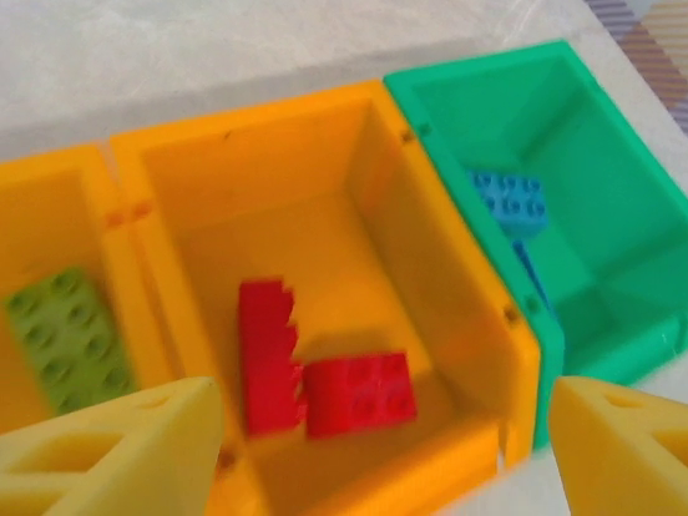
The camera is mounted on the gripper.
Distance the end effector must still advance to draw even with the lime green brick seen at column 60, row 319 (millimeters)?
93 millimeters from the fingertips.
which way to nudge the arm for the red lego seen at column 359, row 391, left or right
Left for the red lego seen at column 359, row 391.
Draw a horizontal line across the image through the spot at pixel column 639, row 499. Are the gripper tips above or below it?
The gripper tips appear above the spot at pixel column 639, row 499 in the image.
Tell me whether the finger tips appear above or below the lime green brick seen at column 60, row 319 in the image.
The finger tips appear below the lime green brick seen at column 60, row 319 in the image.
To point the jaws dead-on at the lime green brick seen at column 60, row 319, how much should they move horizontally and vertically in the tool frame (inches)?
The gripper should go 5.2 inches to the left and 2.1 inches down.
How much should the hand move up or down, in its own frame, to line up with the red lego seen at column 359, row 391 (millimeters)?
For the arm to point straight at the red lego seen at column 359, row 391, its up/down shift in the tool frame is 91 millimeters down.
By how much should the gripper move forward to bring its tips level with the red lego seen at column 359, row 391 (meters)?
0.092 meters ahead.
